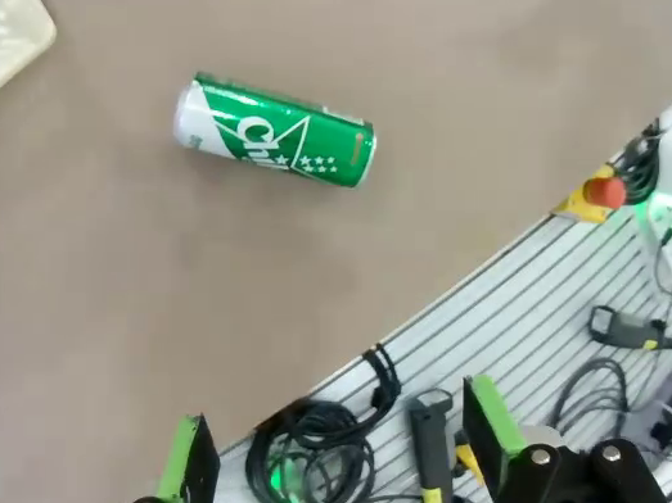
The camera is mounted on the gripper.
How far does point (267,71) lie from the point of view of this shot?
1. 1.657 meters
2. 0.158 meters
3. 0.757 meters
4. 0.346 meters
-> 4. 0.346 meters
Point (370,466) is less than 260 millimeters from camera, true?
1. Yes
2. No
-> 2. No
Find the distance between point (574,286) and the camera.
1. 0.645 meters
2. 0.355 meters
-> 1. 0.645 meters
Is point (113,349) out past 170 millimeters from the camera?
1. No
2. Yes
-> 2. Yes
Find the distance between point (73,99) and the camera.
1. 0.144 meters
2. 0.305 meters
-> 2. 0.305 meters
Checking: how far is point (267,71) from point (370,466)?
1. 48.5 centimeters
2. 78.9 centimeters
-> 1. 48.5 centimeters
